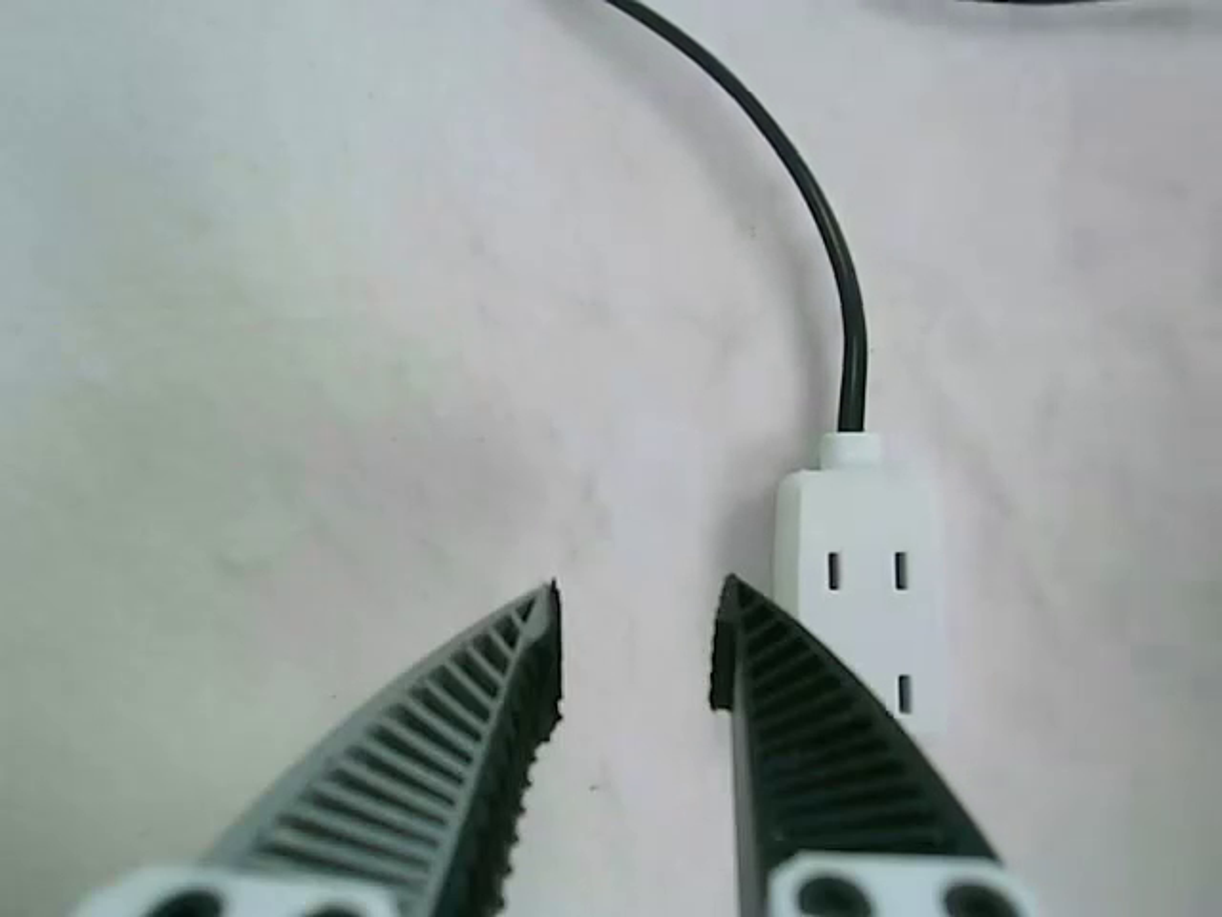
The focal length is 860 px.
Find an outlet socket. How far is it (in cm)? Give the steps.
Position in the image: (860, 554)
Opposite edges: (774, 584), (942, 584)
Apparent span = 942 - 774 = 168 px
True span ~ 2.9 cm
Depth = focal length * true span / apparent span = 860 * 2.9 / 168 = 14.8 cm
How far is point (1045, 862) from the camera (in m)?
0.17
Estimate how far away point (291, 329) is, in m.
0.18
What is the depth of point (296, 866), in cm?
7.8
